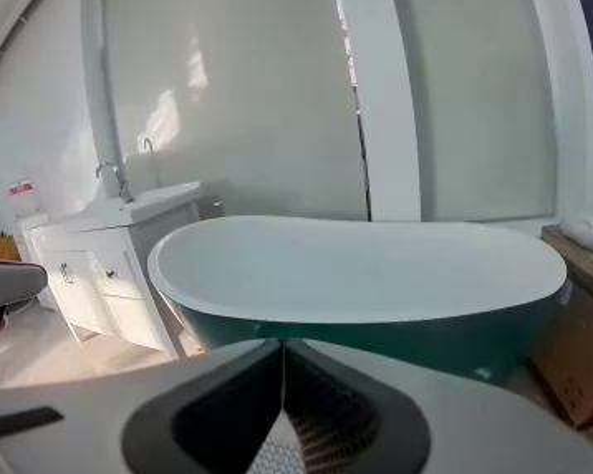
1. Which sits closer to the camera, the spot at pixel (376, 338) or the spot at pixel (358, 280), in this frame?
the spot at pixel (376, 338)
2. Is the spot at pixel (469, 68) further back in the scene than the spot at pixel (62, 285)? Write 1 for yes and 0 for no.
0
3. how far is the spot at pixel (429, 284) from the spot at pixel (469, 68) in real life
A rough figure will do.
39 in
4. How much distance separates the camera from the spot at pixel (429, 284)? A rough figure will do.
38 in
5. Where along the depth axis is the spot at pixel (204, 262), counting from the camera? A rough figure will do.
35 in
6. What's the depth to the spot at pixel (116, 307)? A rough figure will do.
39 in
